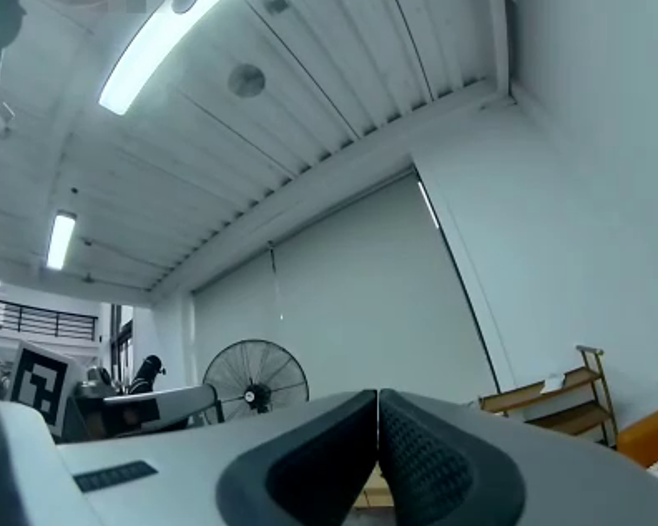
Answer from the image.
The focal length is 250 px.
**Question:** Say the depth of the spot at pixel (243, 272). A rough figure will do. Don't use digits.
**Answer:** Three hundred three centimetres.

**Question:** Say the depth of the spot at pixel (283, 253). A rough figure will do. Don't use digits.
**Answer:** Two hundred seventy centimetres.

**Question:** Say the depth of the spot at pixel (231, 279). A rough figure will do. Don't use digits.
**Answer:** Three hundred fifteen centimetres.

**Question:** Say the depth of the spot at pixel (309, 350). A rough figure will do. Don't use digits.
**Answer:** Two hundred eighteen centimetres.

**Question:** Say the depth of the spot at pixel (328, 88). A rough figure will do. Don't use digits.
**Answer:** One hundred sixty centimetres.

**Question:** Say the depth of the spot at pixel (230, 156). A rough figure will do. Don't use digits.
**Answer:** Two hundred six centimetres.

